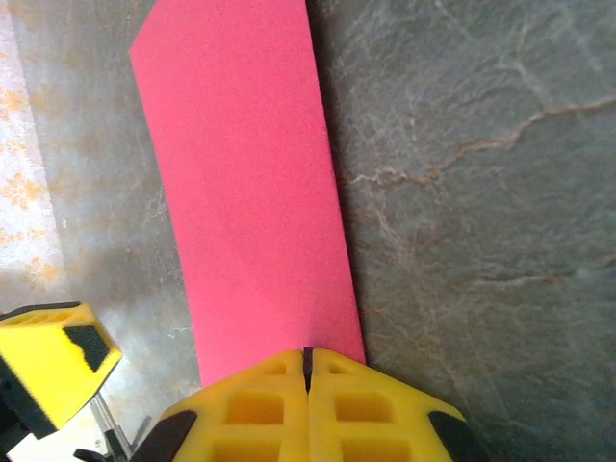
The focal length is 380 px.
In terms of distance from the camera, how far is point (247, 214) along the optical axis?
0.351 feet

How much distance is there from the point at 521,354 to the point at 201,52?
11.0 cm

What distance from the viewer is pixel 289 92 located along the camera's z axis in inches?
3.28

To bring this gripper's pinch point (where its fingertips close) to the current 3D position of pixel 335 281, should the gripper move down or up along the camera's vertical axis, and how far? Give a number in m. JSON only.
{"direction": "up", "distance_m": 0.023}

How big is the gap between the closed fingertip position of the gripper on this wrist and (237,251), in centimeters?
4.3

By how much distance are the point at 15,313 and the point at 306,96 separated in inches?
7.66

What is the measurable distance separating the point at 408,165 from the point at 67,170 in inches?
16.40

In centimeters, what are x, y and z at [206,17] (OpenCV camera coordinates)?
(-3.0, -5.9, 10.5)

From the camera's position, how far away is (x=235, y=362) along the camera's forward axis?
0.441ft

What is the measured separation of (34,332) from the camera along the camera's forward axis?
0.163m

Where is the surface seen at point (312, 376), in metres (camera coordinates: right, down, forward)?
(0.000, 0.030, 0.076)

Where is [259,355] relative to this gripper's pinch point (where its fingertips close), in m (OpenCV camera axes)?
(-0.017, 0.005, 0.025)

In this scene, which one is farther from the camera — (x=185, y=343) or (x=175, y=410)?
(x=185, y=343)

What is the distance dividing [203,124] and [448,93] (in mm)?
83

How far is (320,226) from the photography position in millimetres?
83

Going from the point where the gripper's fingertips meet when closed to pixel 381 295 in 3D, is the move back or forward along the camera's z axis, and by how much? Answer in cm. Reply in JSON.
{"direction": "back", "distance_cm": 1.8}

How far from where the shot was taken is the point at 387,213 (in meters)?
0.071

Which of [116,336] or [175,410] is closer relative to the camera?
[175,410]

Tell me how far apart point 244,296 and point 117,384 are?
351 millimetres

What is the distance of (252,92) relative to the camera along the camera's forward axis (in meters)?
0.094

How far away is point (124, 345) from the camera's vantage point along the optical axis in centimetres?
31.0

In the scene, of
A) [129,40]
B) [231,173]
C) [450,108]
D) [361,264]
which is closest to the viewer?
[450,108]

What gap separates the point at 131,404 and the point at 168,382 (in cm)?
16.4

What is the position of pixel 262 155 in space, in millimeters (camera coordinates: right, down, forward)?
(-13, -18, 96)

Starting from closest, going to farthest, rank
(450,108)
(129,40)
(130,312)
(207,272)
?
(450,108)
(207,272)
(129,40)
(130,312)

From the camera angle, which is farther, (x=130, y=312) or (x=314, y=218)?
(x=130, y=312)

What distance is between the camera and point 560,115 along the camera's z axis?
0.153 feet
